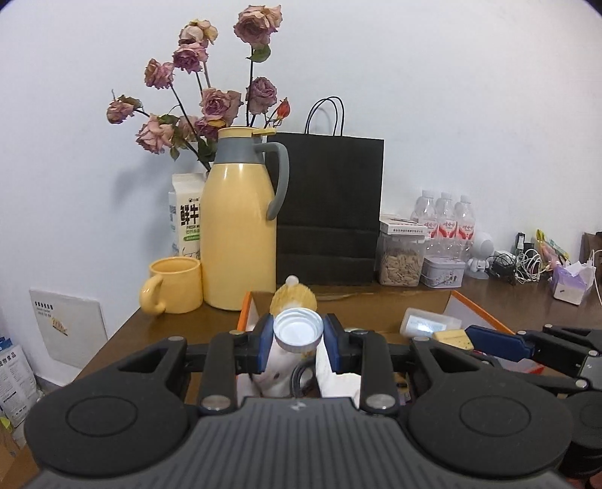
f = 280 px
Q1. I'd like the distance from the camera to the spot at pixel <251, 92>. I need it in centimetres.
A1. 45.1 centimetres

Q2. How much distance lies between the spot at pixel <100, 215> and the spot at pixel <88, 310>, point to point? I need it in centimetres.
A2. 33.8 centimetres

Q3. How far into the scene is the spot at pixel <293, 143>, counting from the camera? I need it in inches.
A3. 22.2 inches

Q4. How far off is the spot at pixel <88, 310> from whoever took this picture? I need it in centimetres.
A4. 74.3 centimetres

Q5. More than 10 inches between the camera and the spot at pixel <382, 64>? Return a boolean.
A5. true

